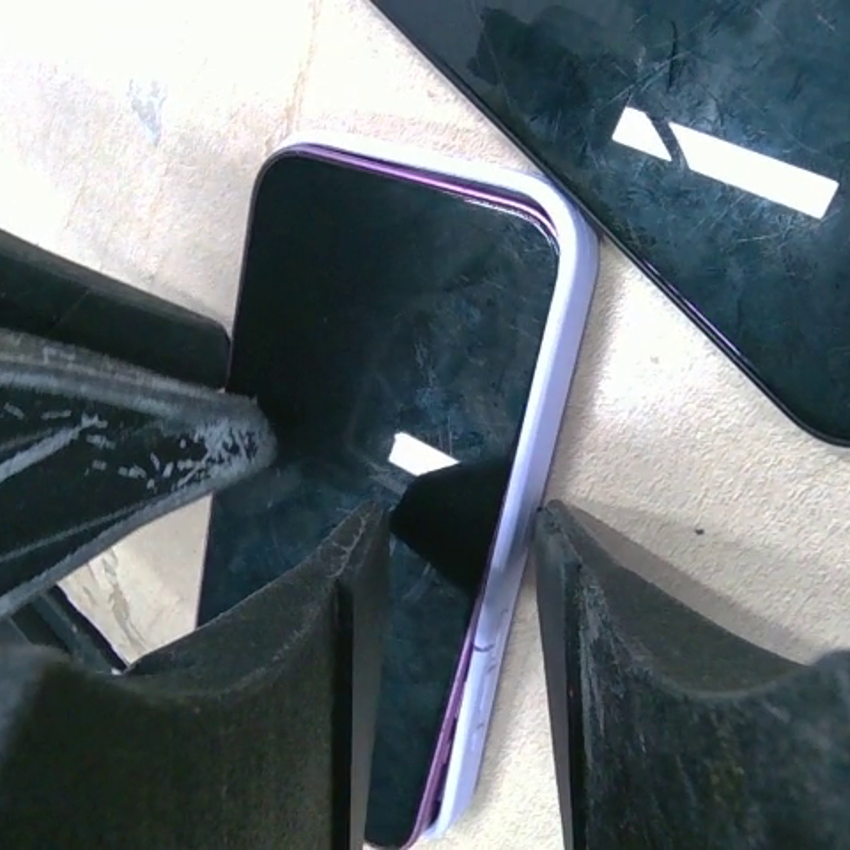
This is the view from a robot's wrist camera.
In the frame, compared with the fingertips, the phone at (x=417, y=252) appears higher.
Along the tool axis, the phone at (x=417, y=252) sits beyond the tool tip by 3.4 cm.
